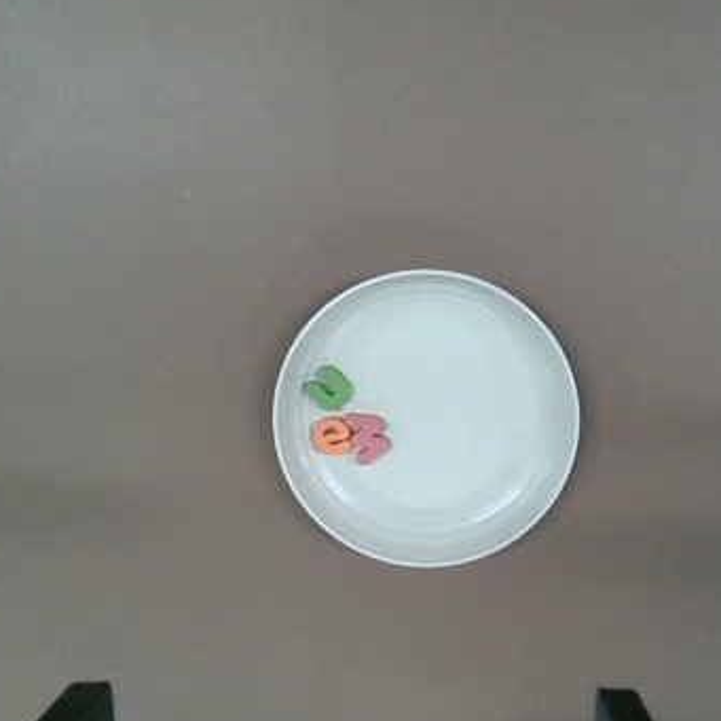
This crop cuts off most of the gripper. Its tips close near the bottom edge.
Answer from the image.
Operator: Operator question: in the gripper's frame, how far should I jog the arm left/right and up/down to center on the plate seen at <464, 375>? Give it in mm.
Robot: right by 46 millimeters and up by 38 millimeters
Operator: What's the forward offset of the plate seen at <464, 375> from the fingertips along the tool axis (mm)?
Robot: about 384 millimeters
